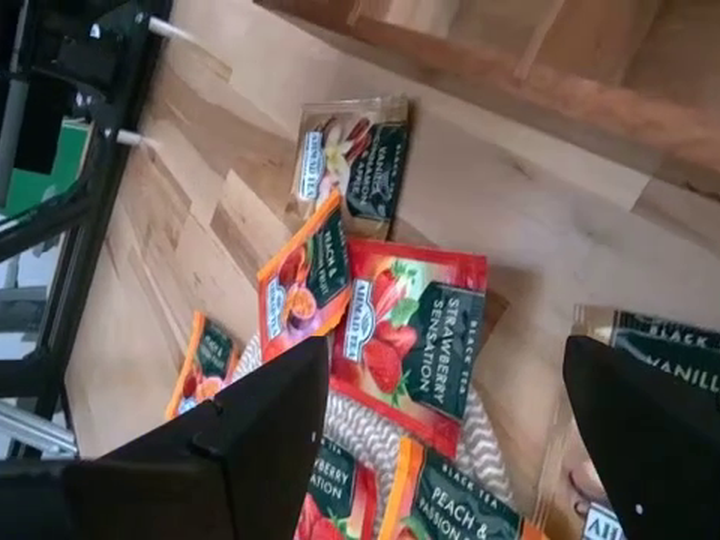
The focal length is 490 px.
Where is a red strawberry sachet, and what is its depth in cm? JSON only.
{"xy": [408, 330], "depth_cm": 17.3}
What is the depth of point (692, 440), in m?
0.066
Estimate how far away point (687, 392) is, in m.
0.075
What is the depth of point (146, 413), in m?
0.378
